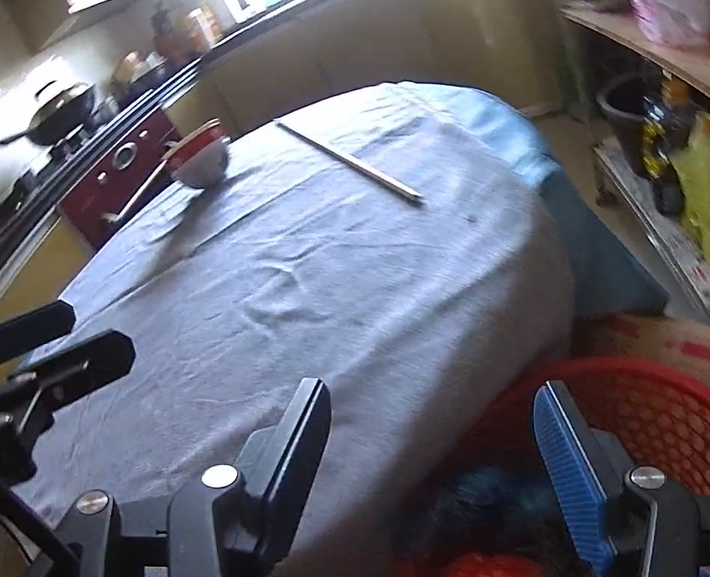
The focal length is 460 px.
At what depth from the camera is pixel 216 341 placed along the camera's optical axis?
0.430 meters

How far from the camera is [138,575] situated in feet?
0.235

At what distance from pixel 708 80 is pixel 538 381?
44.0cm

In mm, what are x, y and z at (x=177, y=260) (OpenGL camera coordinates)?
(-254, 36, -617)

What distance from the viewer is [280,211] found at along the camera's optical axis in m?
0.566

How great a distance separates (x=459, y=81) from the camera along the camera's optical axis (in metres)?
1.546

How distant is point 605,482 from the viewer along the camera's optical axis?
0.239ft

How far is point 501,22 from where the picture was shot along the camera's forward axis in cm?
136.8

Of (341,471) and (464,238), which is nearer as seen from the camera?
(341,471)

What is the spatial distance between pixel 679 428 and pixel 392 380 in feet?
0.697

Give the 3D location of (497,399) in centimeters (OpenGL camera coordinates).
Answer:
(9.3, -7.5, -29.0)

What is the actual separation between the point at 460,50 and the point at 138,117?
1129 mm

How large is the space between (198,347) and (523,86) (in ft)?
5.122

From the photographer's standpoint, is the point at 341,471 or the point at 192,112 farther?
the point at 192,112

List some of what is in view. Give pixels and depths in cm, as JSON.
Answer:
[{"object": "grey-clothed bench", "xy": [300, 279], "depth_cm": 43.5}, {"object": "red basket", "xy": [666, 413], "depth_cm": 26.5}]

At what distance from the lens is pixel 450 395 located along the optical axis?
270 millimetres

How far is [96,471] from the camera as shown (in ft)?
1.247

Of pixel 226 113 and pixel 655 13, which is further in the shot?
pixel 226 113
